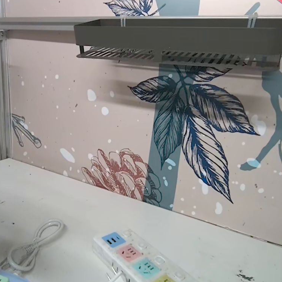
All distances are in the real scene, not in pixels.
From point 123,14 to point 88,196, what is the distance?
45.4 centimetres

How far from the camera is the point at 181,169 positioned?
2.204 ft

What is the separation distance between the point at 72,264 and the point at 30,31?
0.68m

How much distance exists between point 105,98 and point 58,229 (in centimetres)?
37.1

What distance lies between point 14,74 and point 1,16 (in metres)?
0.17

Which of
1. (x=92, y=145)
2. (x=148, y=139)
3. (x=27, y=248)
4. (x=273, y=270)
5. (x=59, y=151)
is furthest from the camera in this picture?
(x=59, y=151)

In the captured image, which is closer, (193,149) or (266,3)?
(266,3)

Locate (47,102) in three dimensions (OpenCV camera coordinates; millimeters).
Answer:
(-305, -115, 811)

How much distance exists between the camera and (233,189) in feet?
2.06

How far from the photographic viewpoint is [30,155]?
87.5 cm

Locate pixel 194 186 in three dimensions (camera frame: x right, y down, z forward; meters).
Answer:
(0.135, 0.111, 0.665)

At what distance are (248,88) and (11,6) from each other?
739 mm

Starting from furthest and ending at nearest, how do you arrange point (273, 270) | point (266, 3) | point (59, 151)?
1. point (59, 151)
2. point (266, 3)
3. point (273, 270)

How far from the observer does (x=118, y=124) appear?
72.7cm

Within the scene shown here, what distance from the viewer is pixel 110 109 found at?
0.73 metres

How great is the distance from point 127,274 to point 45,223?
0.764 ft

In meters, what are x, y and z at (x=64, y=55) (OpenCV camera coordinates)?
(-0.231, -0.237, 0.760)

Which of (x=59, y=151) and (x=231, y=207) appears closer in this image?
(x=231, y=207)

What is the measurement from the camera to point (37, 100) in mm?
826

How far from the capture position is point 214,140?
2.073 feet

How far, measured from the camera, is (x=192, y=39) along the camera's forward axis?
0.45 m

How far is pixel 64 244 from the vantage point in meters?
0.47

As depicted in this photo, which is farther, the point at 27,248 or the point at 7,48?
the point at 7,48
